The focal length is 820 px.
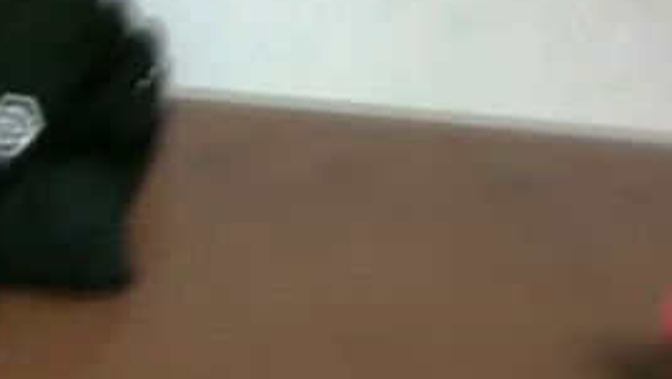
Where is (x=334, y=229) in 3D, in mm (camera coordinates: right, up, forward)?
(0, -24, 481)

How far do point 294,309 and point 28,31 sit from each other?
0.192 meters

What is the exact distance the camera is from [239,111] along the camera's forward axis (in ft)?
2.005

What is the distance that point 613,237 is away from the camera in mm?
518

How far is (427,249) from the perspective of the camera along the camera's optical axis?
1.557ft

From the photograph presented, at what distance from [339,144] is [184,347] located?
24.6cm

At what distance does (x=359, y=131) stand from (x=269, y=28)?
100mm

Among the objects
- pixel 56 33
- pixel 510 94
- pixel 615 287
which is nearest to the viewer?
pixel 56 33

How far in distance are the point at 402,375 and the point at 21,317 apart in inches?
7.02

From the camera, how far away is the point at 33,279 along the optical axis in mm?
383

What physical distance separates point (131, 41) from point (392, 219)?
7.41 inches

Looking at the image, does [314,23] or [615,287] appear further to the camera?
[314,23]

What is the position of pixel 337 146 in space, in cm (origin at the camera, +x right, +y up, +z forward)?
(0.1, 3.0, 58.1)

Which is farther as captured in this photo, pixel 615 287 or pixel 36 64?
pixel 615 287

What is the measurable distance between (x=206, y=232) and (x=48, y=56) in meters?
0.127

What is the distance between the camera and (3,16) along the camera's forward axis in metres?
0.424

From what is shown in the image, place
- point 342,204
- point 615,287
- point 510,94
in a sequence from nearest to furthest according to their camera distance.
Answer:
point 615,287 < point 342,204 < point 510,94

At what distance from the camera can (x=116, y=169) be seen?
452mm

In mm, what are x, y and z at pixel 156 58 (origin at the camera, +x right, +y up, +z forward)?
(-111, 81, 508)

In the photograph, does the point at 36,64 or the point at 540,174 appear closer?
the point at 36,64

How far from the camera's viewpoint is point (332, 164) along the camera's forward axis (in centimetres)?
55.6

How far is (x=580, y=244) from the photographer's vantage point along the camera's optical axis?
503 millimetres

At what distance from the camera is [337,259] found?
45.5cm
